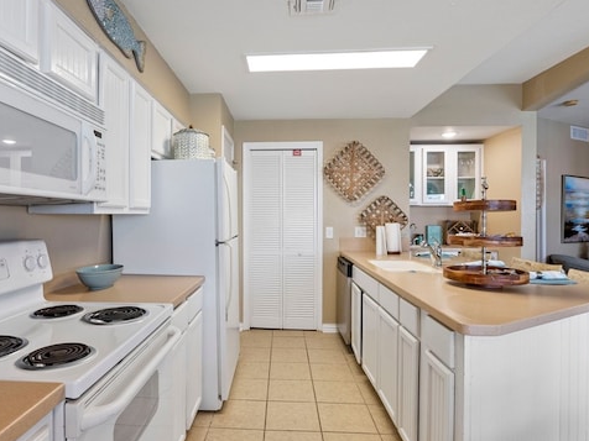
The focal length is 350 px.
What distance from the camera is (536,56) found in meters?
3.31

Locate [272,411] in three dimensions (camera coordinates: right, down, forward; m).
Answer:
(-0.15, 1.26, 2.21)

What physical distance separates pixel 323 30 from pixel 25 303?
2.11 meters

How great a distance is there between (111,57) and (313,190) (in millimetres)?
2603

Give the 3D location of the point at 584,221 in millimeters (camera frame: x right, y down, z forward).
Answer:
(3991, 36, 5367)

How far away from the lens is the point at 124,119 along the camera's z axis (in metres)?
1.73

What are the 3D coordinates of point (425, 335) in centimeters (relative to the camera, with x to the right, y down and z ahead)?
(57, 52, 161)

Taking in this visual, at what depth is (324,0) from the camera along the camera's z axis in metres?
1.86

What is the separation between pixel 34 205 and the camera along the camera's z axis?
136 centimetres

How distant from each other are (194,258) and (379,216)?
2.42 meters

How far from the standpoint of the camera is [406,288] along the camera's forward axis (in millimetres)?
1867

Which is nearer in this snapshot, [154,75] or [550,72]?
[154,75]

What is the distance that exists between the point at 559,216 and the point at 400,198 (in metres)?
2.71

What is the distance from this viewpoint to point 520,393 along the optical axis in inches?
56.3

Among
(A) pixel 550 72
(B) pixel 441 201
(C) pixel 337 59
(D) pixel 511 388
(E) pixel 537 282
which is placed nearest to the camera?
(D) pixel 511 388

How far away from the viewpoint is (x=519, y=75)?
379 cm

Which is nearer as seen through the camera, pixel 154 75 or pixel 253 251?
pixel 154 75

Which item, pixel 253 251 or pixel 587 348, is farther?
pixel 253 251

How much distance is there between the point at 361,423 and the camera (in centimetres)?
215

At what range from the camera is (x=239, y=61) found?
8.18ft

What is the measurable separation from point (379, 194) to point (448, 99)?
1.24 m

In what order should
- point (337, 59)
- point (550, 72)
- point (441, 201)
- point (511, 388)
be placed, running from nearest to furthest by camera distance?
1. point (511, 388)
2. point (337, 59)
3. point (550, 72)
4. point (441, 201)

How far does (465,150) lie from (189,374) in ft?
13.9
